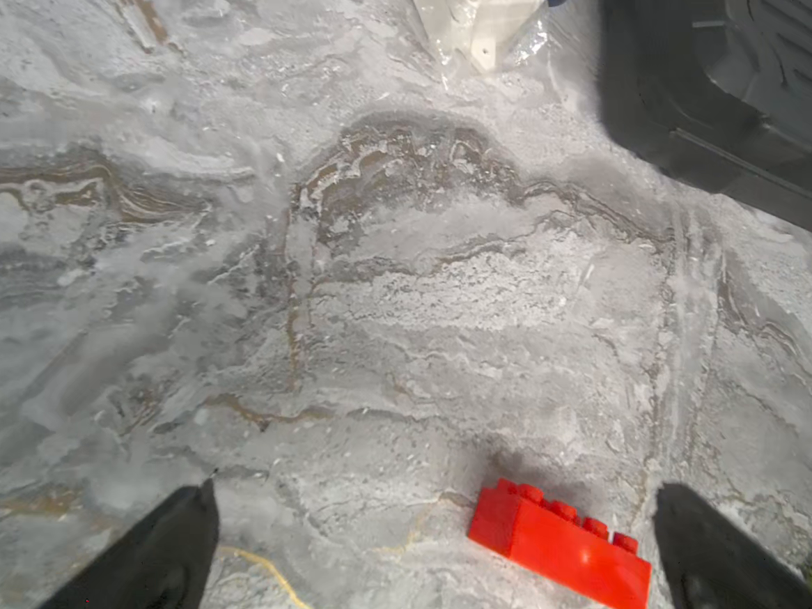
how far left or right do the fingers have to go to be in line with the long red lego brick
Report lengths in cm. Use a full sentence. The lateral shift required before the jaws line up with the long red lego brick is 4.6 cm to the right.
Teleop check: in the wrist view, should I jog up or down to line up with the long red lego brick, and how far in cm? Use a full sentence. Viewed through the wrist-mounted camera, the long red lego brick is displaced vertically from the gripper's boresight by 7.9 cm down.
How far is it, along the gripper's heading, from the fingertips to the long red lego brick in cm? Use a full sentence. The forward offset of the long red lego brick from the gripper's fingertips along the approach axis is 4.5 cm.
